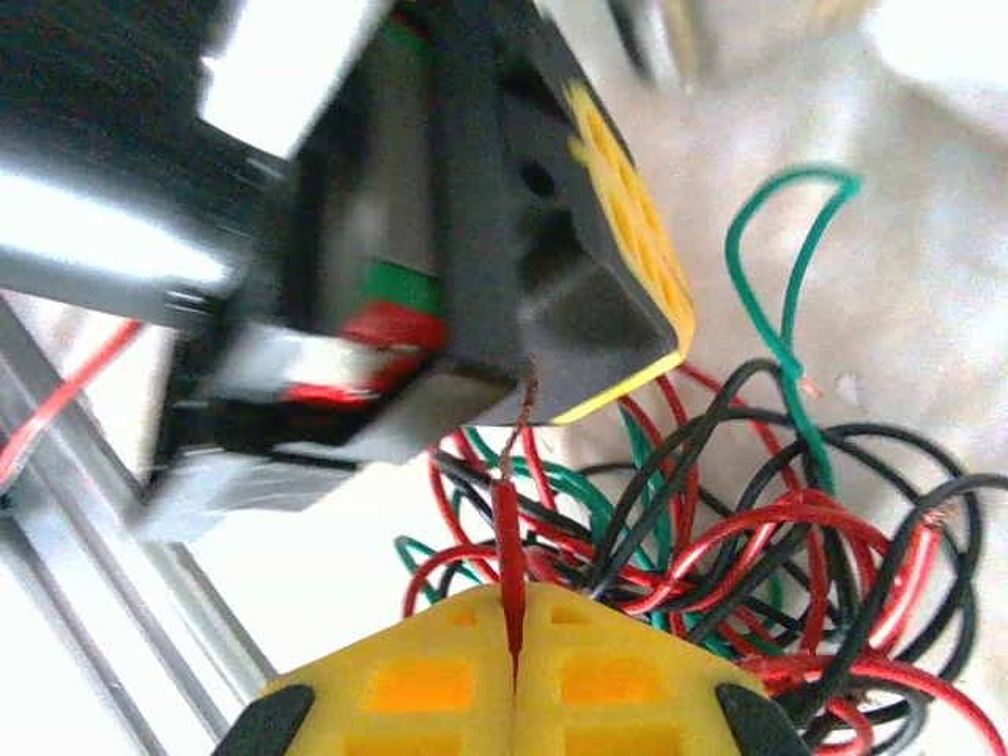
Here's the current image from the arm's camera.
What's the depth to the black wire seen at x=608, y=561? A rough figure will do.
Roughly 0.15 metres
